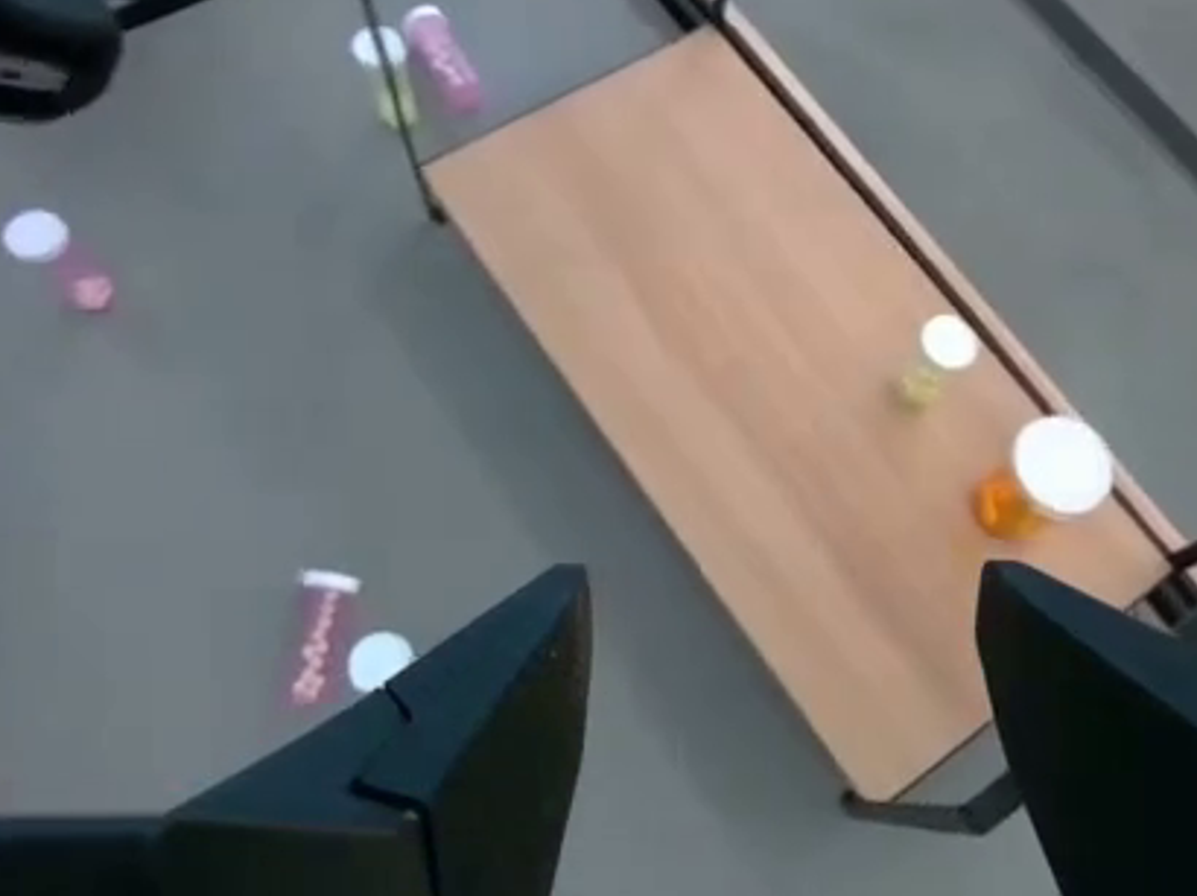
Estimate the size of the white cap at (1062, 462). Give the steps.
Actual span ≈ 4.4 cm
Opposite edges: (1062, 418), (1062, 518)
Apparent span = 518 - 418 = 100 px
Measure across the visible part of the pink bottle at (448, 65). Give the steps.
Actual span ≈ 7.7 cm
Opposite edges: (413, 9), (477, 110)
Apparent span = √((477 - 413)² + (110 - 9)²) = 120 px
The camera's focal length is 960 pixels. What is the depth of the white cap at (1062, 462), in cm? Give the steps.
Depth = focal length · actual span / apparent span = 960 · 4.4 / 100 = 42.2 cm
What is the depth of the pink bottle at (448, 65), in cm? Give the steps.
Depth = focal length · actual span / apparent span = 960 · 7.7 / 120 = 61.6 cm
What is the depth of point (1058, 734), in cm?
8.8
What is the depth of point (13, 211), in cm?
53.4
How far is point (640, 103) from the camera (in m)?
0.540
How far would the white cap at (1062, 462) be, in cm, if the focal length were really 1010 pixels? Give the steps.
Depth = focal length · actual span / apparent span = 1010 · 4.4 / 100 = 44.4 cm
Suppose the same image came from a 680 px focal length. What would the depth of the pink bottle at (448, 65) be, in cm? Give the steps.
Depth = focal length · actual span / apparent span = 680 · 7.7 / 120 = 43.6 cm
